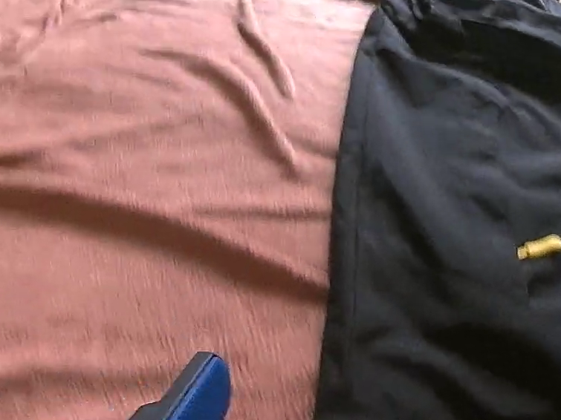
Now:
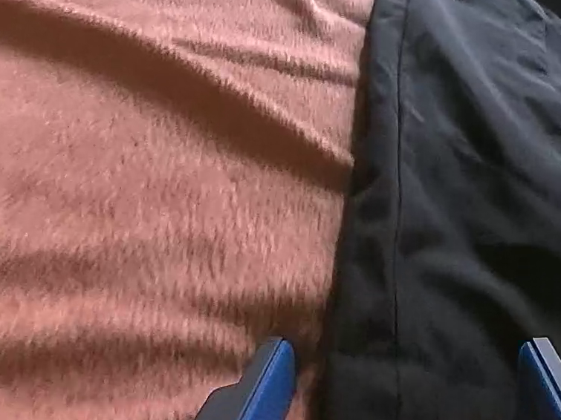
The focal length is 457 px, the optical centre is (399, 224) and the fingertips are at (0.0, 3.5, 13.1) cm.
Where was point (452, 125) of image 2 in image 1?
[399, 241]
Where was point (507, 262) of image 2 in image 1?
[449, 336]
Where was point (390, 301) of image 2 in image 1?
[346, 379]
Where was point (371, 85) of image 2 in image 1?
[336, 221]
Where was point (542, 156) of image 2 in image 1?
[476, 249]
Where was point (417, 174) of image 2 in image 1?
[369, 287]
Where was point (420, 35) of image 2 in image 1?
[373, 166]
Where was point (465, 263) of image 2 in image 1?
[411, 343]
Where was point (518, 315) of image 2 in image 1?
[456, 376]
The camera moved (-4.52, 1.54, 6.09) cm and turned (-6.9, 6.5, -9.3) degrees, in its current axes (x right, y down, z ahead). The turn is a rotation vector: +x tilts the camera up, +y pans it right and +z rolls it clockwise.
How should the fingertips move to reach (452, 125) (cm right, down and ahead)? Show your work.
Same point in image 1: (399, 241)
Lens distortion: small
Corrected for the turn = (399, 241) rotated by (6.9, -6.5, 9.3) degrees = (349, 182)
Shift in x = 349 - 452 = -103 px
Pixels from centre = 349 - 399 = -50 px
Depth = (focal length * move right - pixels from centre * move ahead) / shift = (457 * (-4.52) - (-50) * 6.09) / (-103) = (-2065.64 - (-304.5)) / (-103) = -1761.14 / (-103) = 17.1 cm
Right of the camera = (x - centre x) * depth / focal length = (452 - 399) * 17.1 / 457 = 2.0 cm
Down from the camera = (y - centre y) * depth / focal length = (125 - 224) * 17.1 / 457 = -3.7 cm
From the fingertips = (right, down, depth) - fingertips = (2.0, -3.7, 17.1) - (0.0, 3.5, 13.1) = (2.0, -7.2, 4.0) cm
Is that point where the fingertips would close? no
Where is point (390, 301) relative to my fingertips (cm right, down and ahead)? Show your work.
Same point in image 1: (346, 379)
Lens distortion: small
Corrected for the turn = (346, 379) rotated by (6.9, -6.5, 9.3) degrees = (275, 308)
Shift in x = 275 - 390 = -115 px
Pixels from centre = 275 - 399 = -124 px
Depth = (focal length * move right - pixels from centre * move ahead) / shift = (457 * (-4.52) - (-124) * 6.09) / (-115) = (-2065.64 - (-755.16)) / (-115) = -1310.48 / (-115) = 11.4 cm
Right of the camera = (x - centre x) * depth / focal length = (390 - 399) * 11.4 / 457 = -0.2 cm
Down from the camera = (y - centre y) * depth / focal length = (301 - 224) * 11.4 / 457 = 1.9 cm
From the fingertips = (right, down, depth) - fingertips = (-0.2, 1.9, 11.4) - (0.0, 3.5, 13.1) = (-0.2, -1.6, -1.7) cm
Is that point where the fingertips would close? no
